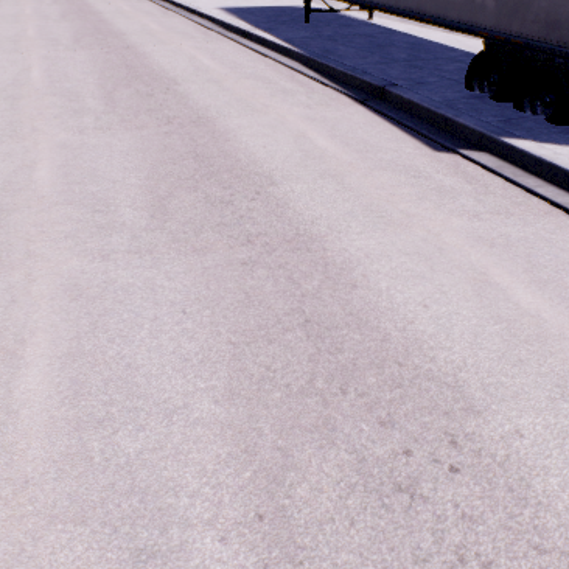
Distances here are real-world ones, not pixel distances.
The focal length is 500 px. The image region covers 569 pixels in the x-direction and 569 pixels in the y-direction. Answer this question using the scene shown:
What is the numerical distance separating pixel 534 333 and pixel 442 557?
1.97 m

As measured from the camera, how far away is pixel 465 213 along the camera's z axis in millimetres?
5355

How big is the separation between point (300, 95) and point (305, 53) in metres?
2.58

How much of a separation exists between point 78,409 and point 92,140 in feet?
16.5

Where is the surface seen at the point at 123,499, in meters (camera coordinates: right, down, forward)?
(-0.83, 1.10, 2.63)

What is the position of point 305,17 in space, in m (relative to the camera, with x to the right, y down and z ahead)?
(0.66, -8.54, 15.28)

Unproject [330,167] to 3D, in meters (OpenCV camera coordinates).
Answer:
(0.58, -1.54, 6.33)

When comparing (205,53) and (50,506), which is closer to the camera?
(50,506)

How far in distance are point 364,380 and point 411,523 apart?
957 millimetres

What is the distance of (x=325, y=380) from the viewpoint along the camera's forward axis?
3346 millimetres

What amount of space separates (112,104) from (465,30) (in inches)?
247

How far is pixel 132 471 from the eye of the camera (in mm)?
2761

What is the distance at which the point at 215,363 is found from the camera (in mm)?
3443

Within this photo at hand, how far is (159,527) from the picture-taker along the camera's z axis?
2523 millimetres

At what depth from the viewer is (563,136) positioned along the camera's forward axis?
6720mm

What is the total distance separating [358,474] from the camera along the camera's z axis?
279 cm

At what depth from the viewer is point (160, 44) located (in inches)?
522

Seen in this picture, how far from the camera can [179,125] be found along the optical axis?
7593 millimetres

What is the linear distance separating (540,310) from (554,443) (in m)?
1.34

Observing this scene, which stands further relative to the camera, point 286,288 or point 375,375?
point 286,288

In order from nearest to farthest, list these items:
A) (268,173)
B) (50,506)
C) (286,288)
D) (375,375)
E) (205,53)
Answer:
1. (50,506)
2. (375,375)
3. (286,288)
4. (268,173)
5. (205,53)

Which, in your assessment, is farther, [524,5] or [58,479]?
[524,5]

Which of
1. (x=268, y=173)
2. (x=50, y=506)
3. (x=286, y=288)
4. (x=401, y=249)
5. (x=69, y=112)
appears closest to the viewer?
(x=50, y=506)
